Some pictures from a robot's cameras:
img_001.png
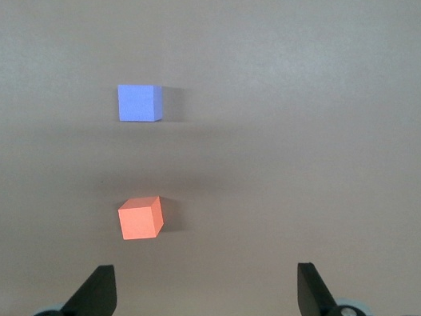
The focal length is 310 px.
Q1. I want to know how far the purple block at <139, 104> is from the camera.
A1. around 52.2 cm

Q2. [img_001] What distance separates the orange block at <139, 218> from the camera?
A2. around 57.2 cm

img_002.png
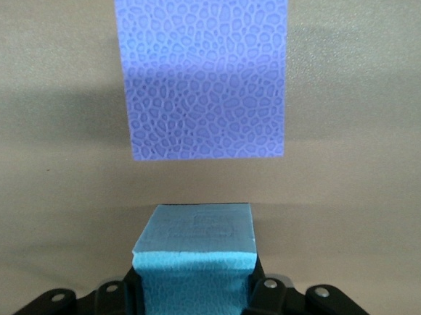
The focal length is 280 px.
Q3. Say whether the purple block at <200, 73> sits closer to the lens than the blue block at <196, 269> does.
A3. yes

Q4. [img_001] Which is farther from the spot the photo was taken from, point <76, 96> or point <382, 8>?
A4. point <76, 96>

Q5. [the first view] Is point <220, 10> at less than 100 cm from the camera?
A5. yes

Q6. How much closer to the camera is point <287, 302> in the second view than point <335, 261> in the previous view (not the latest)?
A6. 51.6 cm

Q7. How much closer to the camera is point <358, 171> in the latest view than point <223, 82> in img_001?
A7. 39.5 cm

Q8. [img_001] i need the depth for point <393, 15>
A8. around 51.0 cm

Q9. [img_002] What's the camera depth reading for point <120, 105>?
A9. around 16.2 cm

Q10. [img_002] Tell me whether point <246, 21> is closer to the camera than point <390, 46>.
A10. yes

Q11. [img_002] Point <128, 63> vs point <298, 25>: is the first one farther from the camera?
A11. no

